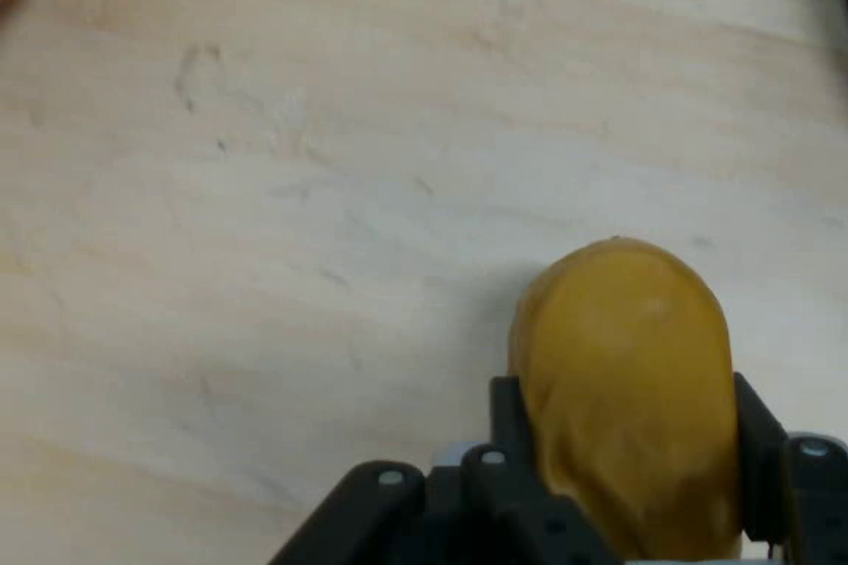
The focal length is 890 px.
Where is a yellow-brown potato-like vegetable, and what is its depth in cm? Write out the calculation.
Pixel: (643, 452)
Opposite edges: (528, 410), (734, 392)
Span in pixels = √((734 - 528)² + (410 - 392)²) = 207 px
Real span ≈ 3.9 cm
Distance = focal length · real span / span in pixels = 890 · 3.9 / 207 = 16.8 cm
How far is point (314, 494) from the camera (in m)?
0.243
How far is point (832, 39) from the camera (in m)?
0.253
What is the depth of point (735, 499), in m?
0.165
